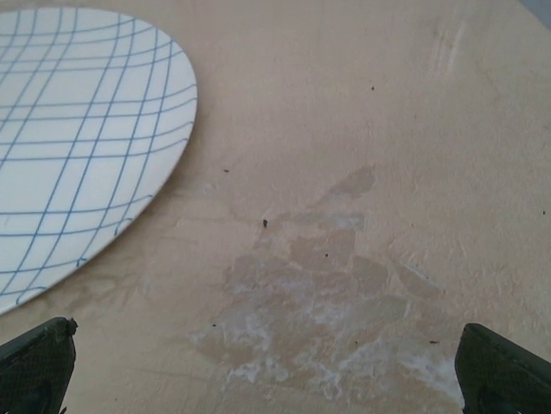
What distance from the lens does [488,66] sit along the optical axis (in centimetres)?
24.4

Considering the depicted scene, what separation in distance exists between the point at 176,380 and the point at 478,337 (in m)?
0.102

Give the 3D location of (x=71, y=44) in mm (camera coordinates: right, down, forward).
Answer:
(-142, -113, 269)

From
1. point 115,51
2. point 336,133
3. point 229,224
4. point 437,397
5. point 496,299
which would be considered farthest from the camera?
point 115,51

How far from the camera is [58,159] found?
203mm

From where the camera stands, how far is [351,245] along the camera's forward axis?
17.2 cm

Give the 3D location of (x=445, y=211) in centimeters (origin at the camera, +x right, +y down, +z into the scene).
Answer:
(7.7, 0.2, 18.1)

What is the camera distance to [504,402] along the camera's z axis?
81 mm

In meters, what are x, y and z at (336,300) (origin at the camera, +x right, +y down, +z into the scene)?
(0.024, 0.037, 0.157)

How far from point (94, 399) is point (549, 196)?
0.209 meters

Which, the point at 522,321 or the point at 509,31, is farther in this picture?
the point at 509,31

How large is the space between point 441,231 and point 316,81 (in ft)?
0.390

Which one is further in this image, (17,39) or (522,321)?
(17,39)

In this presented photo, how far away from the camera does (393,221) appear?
0.178 m

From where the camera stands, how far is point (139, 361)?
144 mm

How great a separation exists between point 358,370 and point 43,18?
31.4 cm

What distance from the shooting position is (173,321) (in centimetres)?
15.3

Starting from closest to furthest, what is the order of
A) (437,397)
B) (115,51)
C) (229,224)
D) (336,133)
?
(437,397) < (229,224) < (336,133) < (115,51)

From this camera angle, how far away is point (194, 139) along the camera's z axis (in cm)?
21.5

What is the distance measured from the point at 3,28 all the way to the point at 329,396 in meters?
0.325

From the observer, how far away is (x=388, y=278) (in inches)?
6.37

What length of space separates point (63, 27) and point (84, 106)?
96mm
